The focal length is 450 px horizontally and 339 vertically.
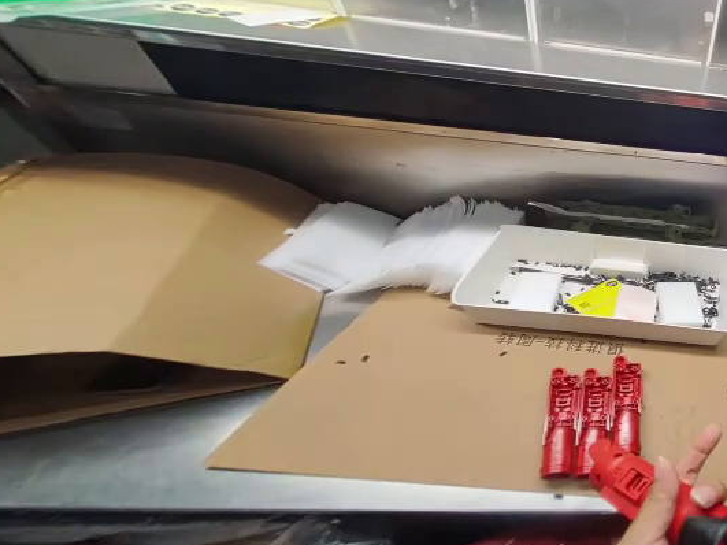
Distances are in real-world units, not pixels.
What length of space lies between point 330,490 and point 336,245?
454mm

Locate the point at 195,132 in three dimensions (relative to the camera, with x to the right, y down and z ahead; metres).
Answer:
(-0.229, -0.298, 1.054)

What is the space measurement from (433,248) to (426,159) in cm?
20.4

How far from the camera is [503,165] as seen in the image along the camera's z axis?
786 mm

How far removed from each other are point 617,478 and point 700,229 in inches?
21.81

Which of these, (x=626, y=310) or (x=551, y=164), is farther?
(x=551, y=164)

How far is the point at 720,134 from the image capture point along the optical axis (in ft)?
2.55

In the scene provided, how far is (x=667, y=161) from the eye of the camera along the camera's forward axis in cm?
61.5

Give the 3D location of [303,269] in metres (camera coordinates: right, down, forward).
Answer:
(-0.077, -0.007, 0.844)

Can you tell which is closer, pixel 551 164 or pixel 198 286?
pixel 551 164

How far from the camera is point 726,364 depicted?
497mm

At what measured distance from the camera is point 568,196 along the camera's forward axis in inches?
29.67

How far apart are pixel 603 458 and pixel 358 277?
0.58 metres

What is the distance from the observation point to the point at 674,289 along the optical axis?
23.66 inches

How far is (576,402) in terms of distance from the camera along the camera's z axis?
54.1cm

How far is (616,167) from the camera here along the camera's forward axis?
2.190ft

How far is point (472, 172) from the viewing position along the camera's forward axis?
822 mm

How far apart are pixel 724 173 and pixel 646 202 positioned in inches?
5.84

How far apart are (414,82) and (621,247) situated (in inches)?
32.09

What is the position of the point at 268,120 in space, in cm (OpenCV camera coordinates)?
(-13.5, -31.9, 97.5)
